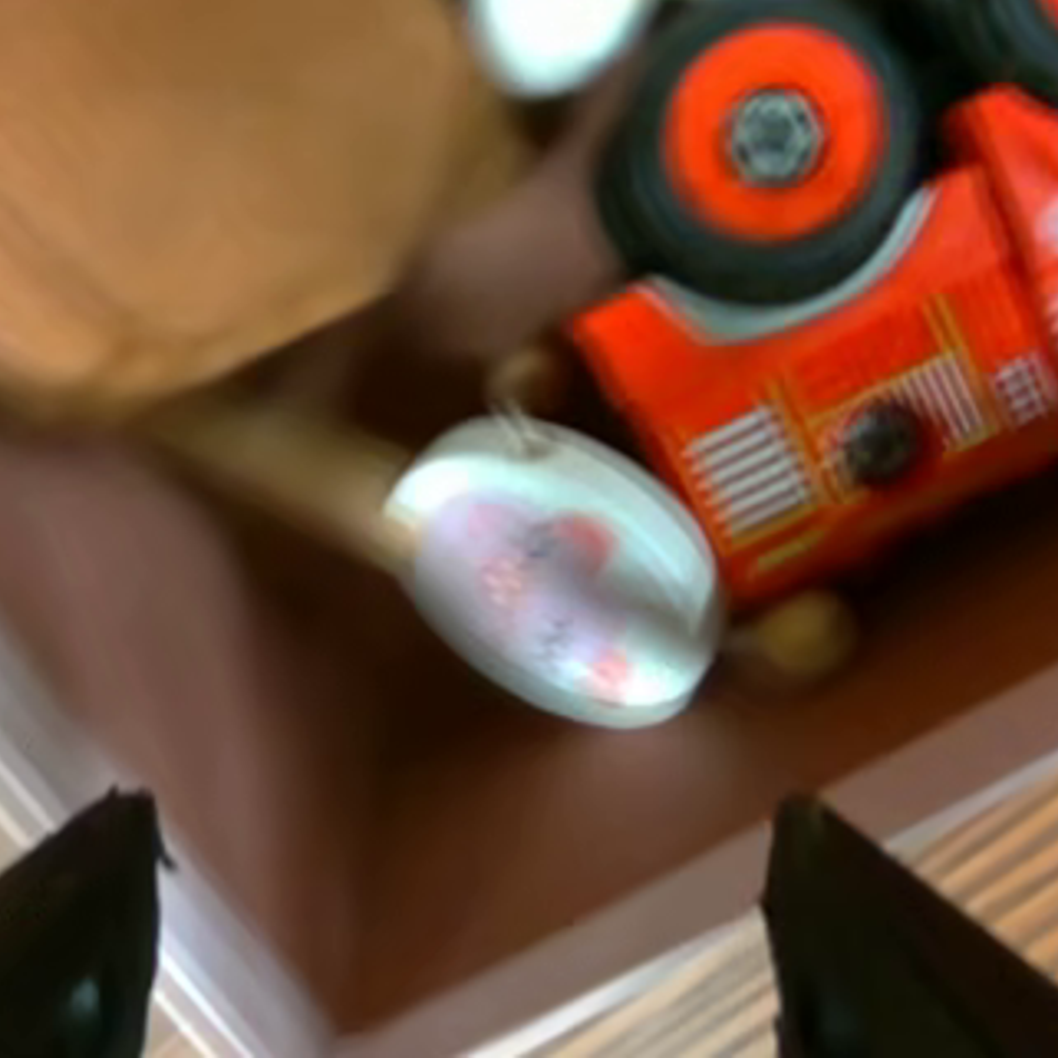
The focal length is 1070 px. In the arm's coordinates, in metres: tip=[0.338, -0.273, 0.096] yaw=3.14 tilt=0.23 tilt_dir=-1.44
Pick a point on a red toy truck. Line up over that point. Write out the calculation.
Red toy truck: pixel (888, 327)
Spot straight below the gripper: (475, 621)
Gap right in the image: about 0.049 m
Gap up in the image: about 0.042 m
Image right, in the arm's axes = (cos(yaw), sin(yaw)) = (cos(3.14), sin(3.14)) = (-1.000, 0.002)
Image up, in the arm's axes = (-sin(yaw), cos(yaw)) = (-0.002, -1.000)
Move = gap right * image right + gap up * image up = 0.049 * (-1.000, 0.002) + 0.042 * (-0.002, -1.000) = (-0.049, -0.042) m
New position = tip + move = (0.338, -0.273) + (-0.049, -0.042) = (0.289, -0.315) m
Length of the move = sqrt((-0.049)^2 + (-0.042)^2) = 0.065 m
Lined up before the move (within 0.02 m)? 0.065 >= 0.02, so no
